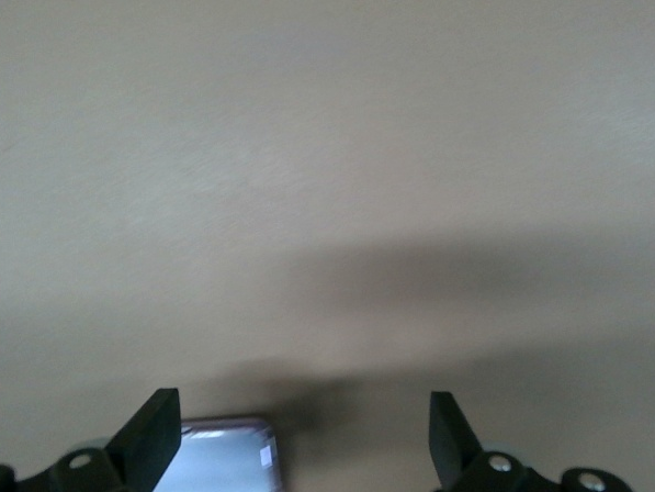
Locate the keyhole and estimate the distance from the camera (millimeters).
I can't spot any keyhole.
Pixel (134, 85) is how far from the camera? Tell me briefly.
Around 186 mm.
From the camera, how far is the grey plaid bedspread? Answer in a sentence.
The camera can't see the grey plaid bedspread from here.
